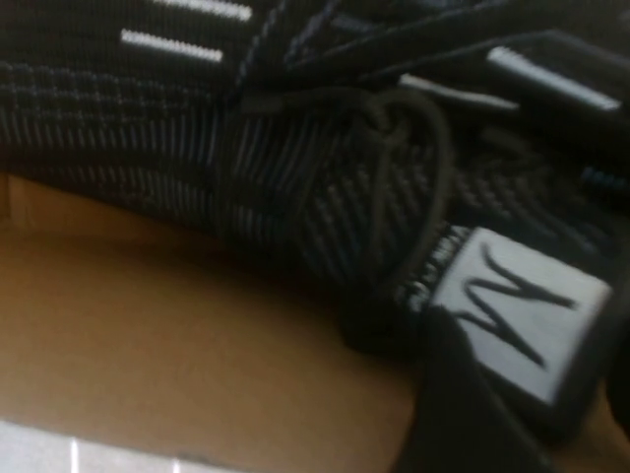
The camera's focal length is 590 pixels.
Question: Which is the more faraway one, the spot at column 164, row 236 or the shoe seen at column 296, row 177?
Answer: the spot at column 164, row 236

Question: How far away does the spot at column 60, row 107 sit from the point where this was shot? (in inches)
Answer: 6.3 inches

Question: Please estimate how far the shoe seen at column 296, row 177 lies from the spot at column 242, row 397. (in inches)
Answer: 2.1 inches

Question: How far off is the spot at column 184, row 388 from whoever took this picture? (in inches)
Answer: 4.8 inches

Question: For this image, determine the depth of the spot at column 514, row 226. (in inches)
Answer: 4.5 inches

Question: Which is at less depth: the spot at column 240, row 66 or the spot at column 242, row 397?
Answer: the spot at column 242, row 397

